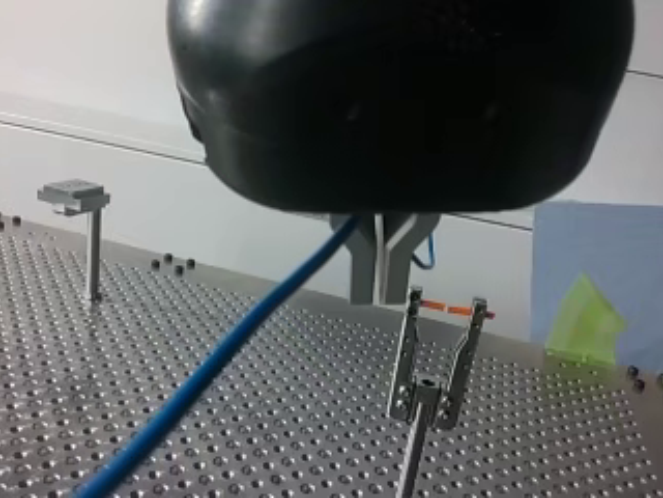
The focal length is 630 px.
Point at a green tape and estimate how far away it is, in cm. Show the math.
Position in the image: (591, 324)
Endpoints: (560, 310), (618, 331)
Span in the image = √((618 - 560)² + (331 - 310)²) = 62 px
Physical span ≈ 6.3 cm
Depth = focal length · physical span / span in the image = 630 · 6.3 / 62 = 64.0 cm
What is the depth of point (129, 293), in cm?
64.4
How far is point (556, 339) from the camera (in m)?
0.681
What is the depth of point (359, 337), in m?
0.625
